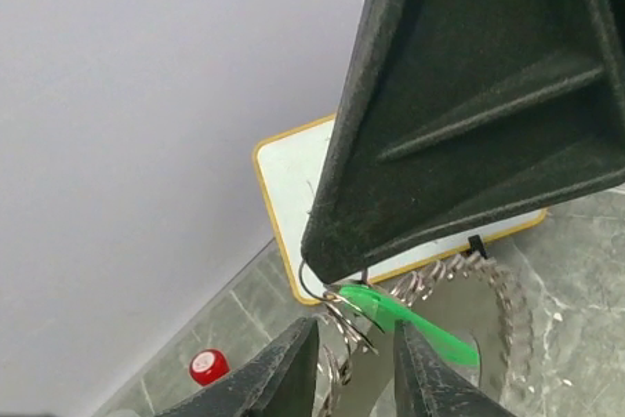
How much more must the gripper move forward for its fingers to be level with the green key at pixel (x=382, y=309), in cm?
About 0.9 cm along the axis.
